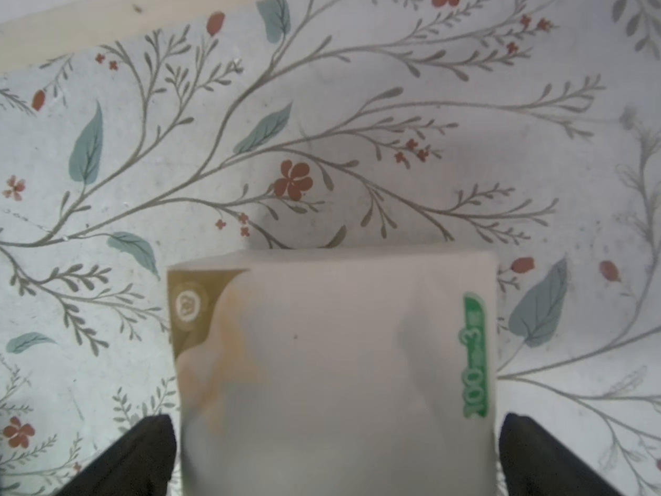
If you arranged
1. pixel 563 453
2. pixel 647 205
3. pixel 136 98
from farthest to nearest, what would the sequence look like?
pixel 136 98 → pixel 647 205 → pixel 563 453

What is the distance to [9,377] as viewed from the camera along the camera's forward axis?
0.541 ft

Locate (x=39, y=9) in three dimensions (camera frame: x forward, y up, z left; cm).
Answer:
(8.4, 5.3, 6.9)

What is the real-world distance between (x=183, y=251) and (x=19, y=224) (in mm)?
78

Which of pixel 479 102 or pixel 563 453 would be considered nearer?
pixel 563 453

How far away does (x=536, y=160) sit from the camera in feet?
0.437

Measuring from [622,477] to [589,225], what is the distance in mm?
91

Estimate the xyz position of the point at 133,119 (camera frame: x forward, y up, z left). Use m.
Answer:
(0.151, 0.052, 0.084)

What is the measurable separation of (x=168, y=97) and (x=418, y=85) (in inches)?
4.09

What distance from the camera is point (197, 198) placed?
0.150m

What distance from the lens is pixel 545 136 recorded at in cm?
13.2

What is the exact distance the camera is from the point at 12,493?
0.550 feet

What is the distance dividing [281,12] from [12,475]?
22.6 centimetres

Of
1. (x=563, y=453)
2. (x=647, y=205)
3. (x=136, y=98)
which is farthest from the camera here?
(x=136, y=98)

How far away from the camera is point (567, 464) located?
7.4 cm

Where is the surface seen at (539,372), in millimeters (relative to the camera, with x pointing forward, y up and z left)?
(137, -45, -81)

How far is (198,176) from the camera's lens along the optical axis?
0.490 feet

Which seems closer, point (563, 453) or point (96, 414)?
point (563, 453)

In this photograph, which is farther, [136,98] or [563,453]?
[136,98]

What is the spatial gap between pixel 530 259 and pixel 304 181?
0.093 meters

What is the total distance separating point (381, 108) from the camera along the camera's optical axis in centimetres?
13.9

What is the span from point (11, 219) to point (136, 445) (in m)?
0.138

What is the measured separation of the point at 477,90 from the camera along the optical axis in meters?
0.134
